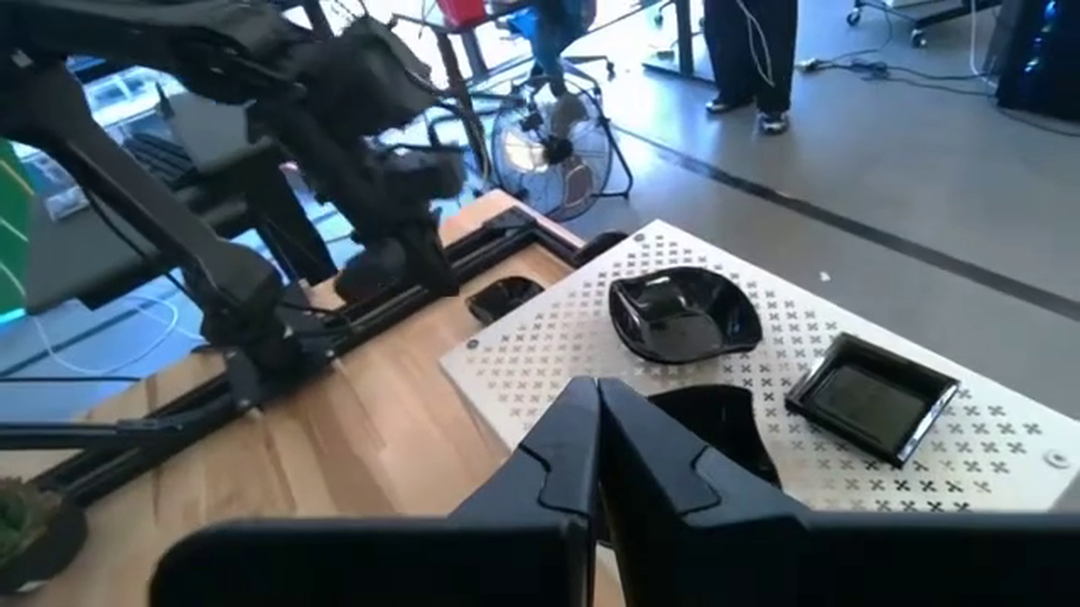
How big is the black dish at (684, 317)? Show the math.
Real size ≈ 8.8 cm
Edge pixels: (616, 328), (748, 302)
Size in the image = √((748 − 616)² + (328 − 302)²) = 135 px
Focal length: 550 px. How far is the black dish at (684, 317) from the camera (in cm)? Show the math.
Distance from the camera = focal length × real size / size in the image = 550 × 8.8 / 135 = 35.9 cm
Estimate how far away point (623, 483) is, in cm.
8.1
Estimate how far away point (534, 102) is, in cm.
219.7
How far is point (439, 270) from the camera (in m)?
0.502
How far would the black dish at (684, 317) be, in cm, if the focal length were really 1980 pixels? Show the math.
Distance from the camera = focal length × real size / size in the image = 1980 × 8.8 / 135 = 129.1 cm
